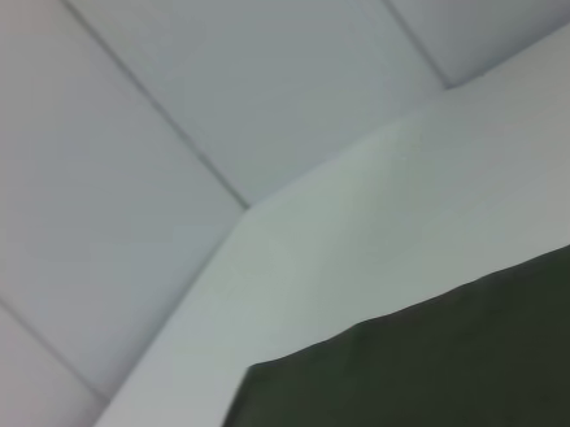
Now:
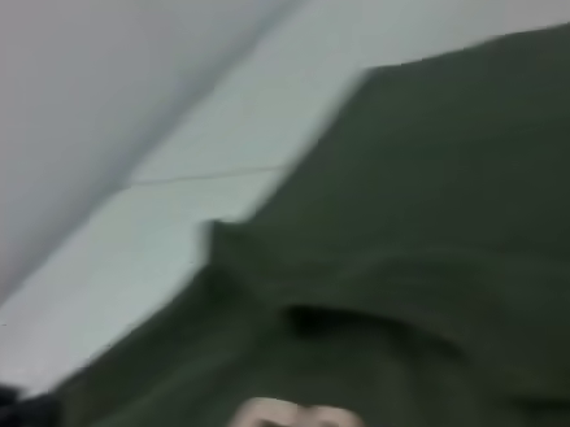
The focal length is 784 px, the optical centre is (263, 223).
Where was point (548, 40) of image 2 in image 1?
[423, 318]
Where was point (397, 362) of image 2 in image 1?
out of view
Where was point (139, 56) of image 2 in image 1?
[47, 377]
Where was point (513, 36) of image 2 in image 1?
[392, 316]
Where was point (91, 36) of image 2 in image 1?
out of view
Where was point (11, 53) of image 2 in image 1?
out of view
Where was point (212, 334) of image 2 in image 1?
out of view
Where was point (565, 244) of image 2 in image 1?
out of view
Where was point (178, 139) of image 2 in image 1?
out of view
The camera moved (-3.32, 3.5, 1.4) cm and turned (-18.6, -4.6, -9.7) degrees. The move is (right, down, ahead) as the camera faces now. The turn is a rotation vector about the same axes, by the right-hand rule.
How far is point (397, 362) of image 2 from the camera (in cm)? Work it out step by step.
Match in image 1: out of view, so can't triangulate
Depth by eye ≈ 40.7 cm
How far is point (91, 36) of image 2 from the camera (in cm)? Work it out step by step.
Match in image 1: out of view, so can't triangulate
Depth by eye ≈ 94.6 cm
